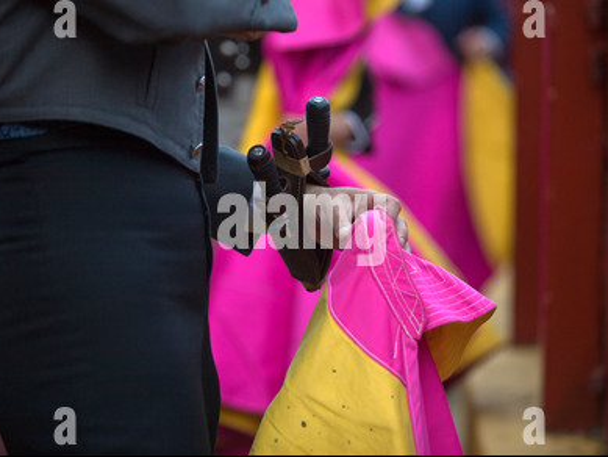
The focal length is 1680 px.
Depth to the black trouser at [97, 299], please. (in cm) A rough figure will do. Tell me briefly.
From where the picture was taken, the black trouser at [97, 299] is about 194cm away.
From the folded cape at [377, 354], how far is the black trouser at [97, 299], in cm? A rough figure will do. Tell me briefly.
Going straight from the folded cape at [377, 354] to the black trouser at [97, 299] covers 36cm.
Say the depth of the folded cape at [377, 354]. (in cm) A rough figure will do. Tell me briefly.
Seen from the camera, the folded cape at [377, 354] lies at a depth of 206cm.
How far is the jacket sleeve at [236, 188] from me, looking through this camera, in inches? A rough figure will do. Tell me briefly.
From the lens, the jacket sleeve at [236, 188] is about 87in away.
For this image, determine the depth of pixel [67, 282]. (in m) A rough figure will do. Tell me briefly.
Along the camera's viewing axis, pixel [67, 282] is 1.94m out.
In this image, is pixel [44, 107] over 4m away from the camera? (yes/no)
No.
